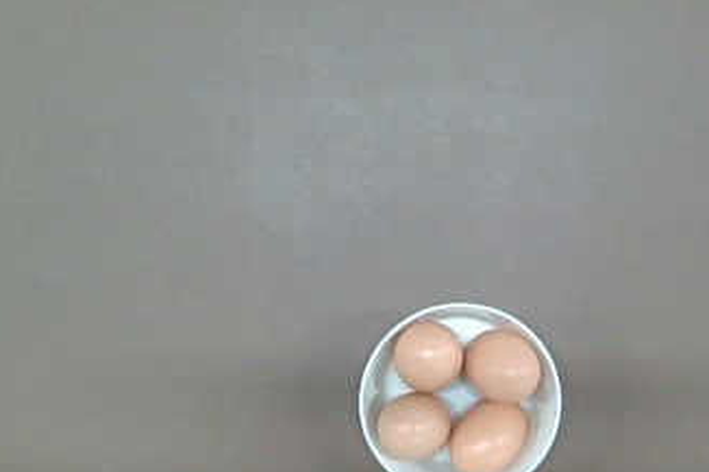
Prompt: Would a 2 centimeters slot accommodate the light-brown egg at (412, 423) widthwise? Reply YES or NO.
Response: NO.

